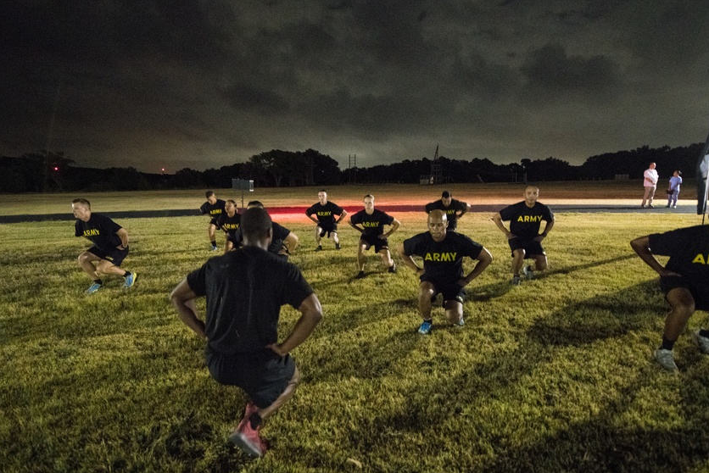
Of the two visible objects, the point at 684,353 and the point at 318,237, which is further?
the point at 318,237

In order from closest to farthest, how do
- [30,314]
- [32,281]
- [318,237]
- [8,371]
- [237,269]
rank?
[237,269] < [8,371] < [30,314] < [32,281] < [318,237]

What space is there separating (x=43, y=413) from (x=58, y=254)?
10.2m

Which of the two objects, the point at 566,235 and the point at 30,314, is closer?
the point at 30,314

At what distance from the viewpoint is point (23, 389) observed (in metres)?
3.91

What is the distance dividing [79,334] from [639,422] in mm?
6954

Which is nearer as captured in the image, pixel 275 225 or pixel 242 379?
pixel 242 379

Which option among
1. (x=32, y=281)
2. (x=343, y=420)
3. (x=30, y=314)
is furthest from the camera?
(x=32, y=281)

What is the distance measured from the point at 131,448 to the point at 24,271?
29.6ft

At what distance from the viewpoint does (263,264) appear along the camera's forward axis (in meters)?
2.67

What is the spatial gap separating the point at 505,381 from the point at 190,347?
396 centimetres

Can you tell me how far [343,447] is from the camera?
2.97m

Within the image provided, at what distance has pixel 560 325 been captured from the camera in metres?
5.36

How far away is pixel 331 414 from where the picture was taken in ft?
11.2

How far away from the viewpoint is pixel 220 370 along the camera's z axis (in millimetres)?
2826

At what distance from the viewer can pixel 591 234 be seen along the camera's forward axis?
1298 cm

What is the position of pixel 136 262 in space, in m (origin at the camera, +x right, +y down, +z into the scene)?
(-6.00, 0.73, 10.07)

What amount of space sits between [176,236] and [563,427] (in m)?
15.0

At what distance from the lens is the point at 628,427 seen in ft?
10.4

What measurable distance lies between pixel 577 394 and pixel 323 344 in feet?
9.57

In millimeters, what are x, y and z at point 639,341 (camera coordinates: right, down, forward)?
(3689, 1370, 4810)

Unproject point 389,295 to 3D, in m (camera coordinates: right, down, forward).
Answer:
(0.66, 1.13, 6.97)

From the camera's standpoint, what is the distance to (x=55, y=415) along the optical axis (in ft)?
11.3
